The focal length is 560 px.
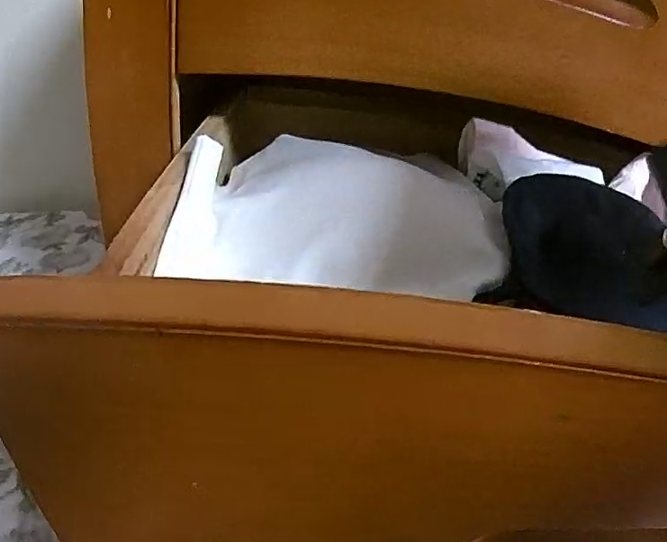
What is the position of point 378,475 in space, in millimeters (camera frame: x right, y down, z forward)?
(11, 51, 130)

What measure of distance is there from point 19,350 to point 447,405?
9.7 centimetres

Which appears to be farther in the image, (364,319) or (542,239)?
(542,239)

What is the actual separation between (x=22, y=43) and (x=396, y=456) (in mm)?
730

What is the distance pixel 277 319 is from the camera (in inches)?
4.28

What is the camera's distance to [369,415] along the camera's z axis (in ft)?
0.387

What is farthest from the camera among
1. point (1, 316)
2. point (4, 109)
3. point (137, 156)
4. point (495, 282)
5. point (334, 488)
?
point (4, 109)

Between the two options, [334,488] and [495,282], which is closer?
[334,488]

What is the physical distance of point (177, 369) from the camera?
112 millimetres

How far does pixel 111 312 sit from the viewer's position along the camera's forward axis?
10.7 cm

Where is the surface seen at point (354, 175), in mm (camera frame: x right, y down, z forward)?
(9, -46, 260)

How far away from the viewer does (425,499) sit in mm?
135

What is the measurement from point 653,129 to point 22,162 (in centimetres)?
74.5

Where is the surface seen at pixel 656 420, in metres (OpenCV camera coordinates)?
(0.080, 0.032, 0.116)

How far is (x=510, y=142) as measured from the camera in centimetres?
29.5

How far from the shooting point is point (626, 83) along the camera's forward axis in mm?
262

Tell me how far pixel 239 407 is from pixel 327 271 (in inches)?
4.68

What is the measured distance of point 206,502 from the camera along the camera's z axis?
139 mm

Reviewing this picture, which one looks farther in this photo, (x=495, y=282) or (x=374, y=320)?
(x=495, y=282)

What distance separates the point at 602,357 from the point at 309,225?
15.6cm

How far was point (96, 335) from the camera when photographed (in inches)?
4.22

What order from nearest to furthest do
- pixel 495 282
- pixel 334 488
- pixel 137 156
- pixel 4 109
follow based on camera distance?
pixel 334 488
pixel 495 282
pixel 137 156
pixel 4 109

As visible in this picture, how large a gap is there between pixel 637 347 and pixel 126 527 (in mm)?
153
